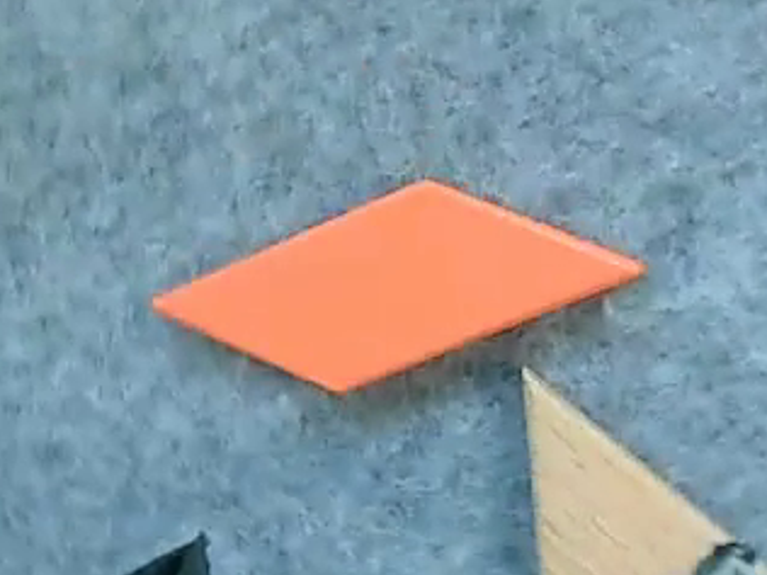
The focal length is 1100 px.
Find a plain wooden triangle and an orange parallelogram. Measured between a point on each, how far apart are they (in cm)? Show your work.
Plain wooden triangle: pixel (603, 503), depth ≈ 16.4 cm
Orange parallelogram: pixel (396, 280), depth ≈ 16.6 cm
Offset across the image ≈ 4.5 cm
Depth offset = 16.6 − 16.4 = 0.2 cm
Straight-line distance = √(offset across the image² + depth offset²) = √(4.5² + 0.2²) = 4.5 cm
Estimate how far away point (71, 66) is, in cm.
18.7
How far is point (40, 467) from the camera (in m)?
0.200
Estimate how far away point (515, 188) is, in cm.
16.9
